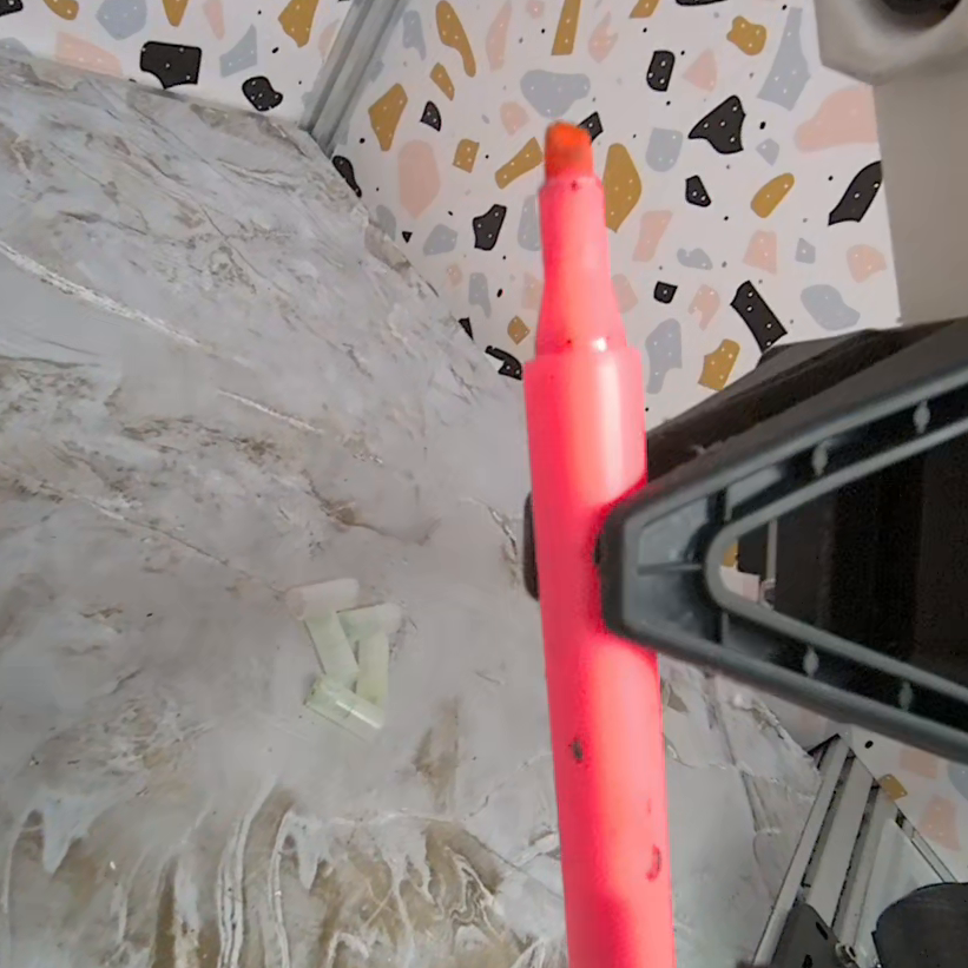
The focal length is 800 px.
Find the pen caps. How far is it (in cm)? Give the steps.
Position in the image: (346, 654)
Edges: (340, 579), (366, 726)
Apparent span = sqrt((366 - 340)^2 + (726 - 579)^2) = 149 px
Real span: about 7.5 cm
Depth = focal length * real span / apparent span = 800 * 7.5 / 149 = 40.3 cm
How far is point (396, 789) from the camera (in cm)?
37.3
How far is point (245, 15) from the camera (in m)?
0.666
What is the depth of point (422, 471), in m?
0.537
